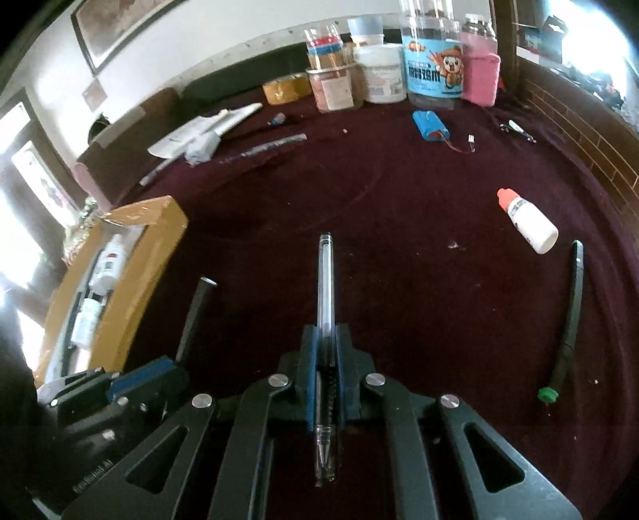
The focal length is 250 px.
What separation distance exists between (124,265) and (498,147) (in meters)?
0.481

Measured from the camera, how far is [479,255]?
0.155 m

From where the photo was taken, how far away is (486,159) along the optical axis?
0.691 ft

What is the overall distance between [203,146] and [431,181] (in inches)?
13.62

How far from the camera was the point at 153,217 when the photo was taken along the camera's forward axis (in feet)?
0.828

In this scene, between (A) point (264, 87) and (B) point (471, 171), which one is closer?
(B) point (471, 171)

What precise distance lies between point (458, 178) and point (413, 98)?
0.222 metres

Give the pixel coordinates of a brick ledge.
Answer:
(578, 131)

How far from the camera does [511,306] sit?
5.05 inches

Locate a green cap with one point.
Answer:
[548, 395]

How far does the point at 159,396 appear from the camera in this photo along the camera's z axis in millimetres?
108

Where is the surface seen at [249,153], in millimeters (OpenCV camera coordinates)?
(-102, -166, 310)

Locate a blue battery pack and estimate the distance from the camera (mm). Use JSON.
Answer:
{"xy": [428, 126], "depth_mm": 241}

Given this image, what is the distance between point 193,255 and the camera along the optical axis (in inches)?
8.68

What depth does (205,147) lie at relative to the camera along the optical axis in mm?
336

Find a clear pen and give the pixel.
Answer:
[325, 277]

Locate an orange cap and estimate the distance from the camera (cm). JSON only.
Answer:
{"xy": [507, 197], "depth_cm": 15.9}

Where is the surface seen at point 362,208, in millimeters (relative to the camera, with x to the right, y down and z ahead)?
(36, -53, 204)

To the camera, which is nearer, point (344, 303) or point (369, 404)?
point (369, 404)

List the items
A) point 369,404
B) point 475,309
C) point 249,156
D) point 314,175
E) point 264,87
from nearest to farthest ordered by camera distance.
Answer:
point 369,404 → point 475,309 → point 314,175 → point 249,156 → point 264,87

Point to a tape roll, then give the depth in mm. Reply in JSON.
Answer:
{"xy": [284, 87], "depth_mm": 409}

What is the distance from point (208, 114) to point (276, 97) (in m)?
0.277

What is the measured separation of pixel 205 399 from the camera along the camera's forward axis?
2.61 inches
